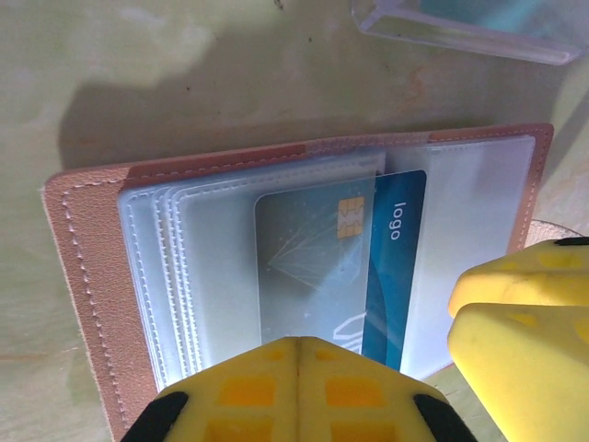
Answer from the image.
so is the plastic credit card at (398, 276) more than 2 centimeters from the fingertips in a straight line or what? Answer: yes
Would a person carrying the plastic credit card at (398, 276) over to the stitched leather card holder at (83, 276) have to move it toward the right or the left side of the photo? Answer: left
